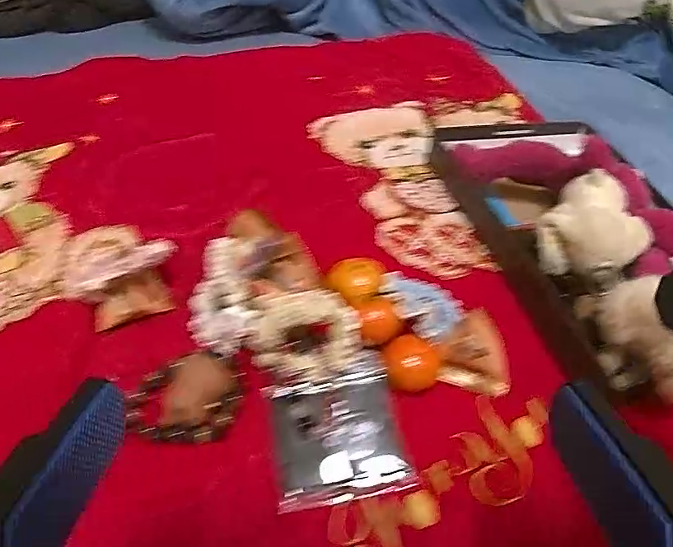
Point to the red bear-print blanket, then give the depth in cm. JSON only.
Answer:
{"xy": [188, 131], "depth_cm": 51.8}

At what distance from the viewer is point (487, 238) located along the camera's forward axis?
41.2cm

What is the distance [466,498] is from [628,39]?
3.151 ft

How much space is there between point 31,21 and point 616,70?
3.741 feet

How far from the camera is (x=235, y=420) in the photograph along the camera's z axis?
0.291 m

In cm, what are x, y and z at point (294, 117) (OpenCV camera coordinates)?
(-4.8, -17.7, 55.3)

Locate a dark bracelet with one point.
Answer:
(188, 399)

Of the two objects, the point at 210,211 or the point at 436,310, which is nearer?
the point at 436,310

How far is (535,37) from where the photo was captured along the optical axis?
0.832 metres

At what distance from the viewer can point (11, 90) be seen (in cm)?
54.0

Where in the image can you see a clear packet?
(340, 444)

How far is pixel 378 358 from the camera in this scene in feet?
1.040

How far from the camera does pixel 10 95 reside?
53.2 cm

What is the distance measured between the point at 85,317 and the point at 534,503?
1.042 feet

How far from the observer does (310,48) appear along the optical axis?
0.691 meters

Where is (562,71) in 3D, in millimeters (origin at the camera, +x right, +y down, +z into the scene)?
(405, -353, 781)

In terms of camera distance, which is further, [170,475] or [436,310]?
[436,310]

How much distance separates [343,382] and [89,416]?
21.8cm

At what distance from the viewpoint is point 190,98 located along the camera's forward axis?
0.565 metres

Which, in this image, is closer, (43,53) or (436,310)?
(436,310)
